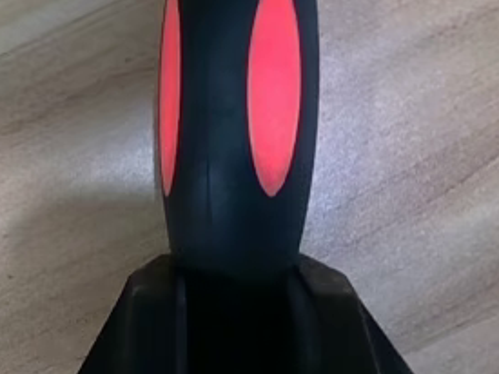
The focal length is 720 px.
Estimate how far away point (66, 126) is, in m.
0.124
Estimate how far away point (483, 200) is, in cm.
12.2
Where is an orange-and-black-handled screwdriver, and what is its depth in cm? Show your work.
Pixel: (242, 57)
Endpoints: (161, 81), (317, 87)
Apparent size = sqrt((317 - 161)^2 + (87 - 81)^2) = 156 px
True size: about 2.3 cm
Distance = focal length * true size / apparent size = 720 * 2.3 / 156 = 10.6 cm
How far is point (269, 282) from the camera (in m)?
0.108
